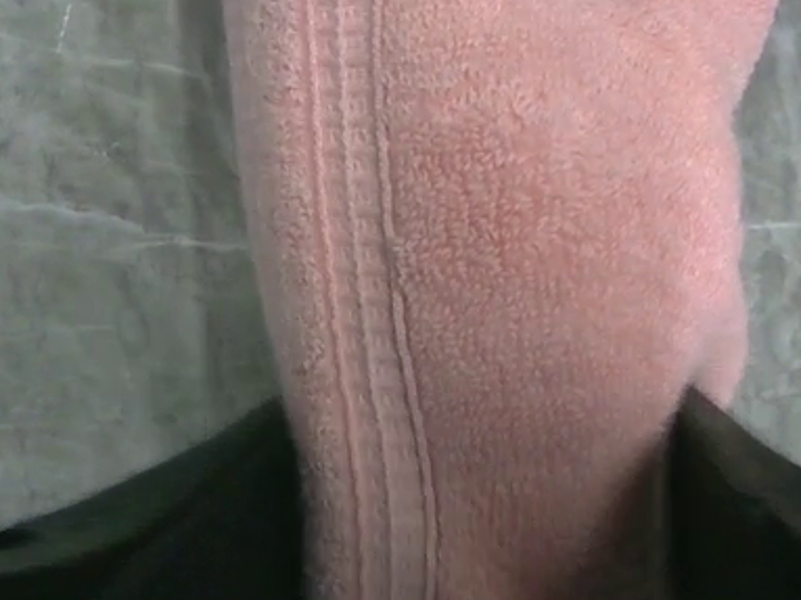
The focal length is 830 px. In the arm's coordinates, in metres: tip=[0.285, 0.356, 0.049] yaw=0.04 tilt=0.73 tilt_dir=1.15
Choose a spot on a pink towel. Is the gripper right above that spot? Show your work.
Pink towel: pixel (488, 101)
Spot straight below the gripper: (495, 392)
Gap right in the image ≈ -0.009 m
Gap up in the image ≈ 0.052 m
Image right, in the arm's axes = (cos(yaw), sin(yaw)) = (cos(0.04), sin(0.04)) = (0.999, 0.040)
Image up, in the arm's axes = (-sin(yaw), cos(yaw)) = (-0.040, 0.999)
Move = gap right × image right + gap up × image up = -0.009 × (0.999, 0.040) + 0.052 × (-0.040, 0.999) = (-0.011, 0.052) m
New position = tip + move = (0.285, 0.356) + (-0.011, 0.052) = (0.274, 0.408) m
Distance to move = √((-0.011)² + 0.052²) = 0.053 m
Lined up (within 0.02 m)? 0.053 ≥ 0.02, so no
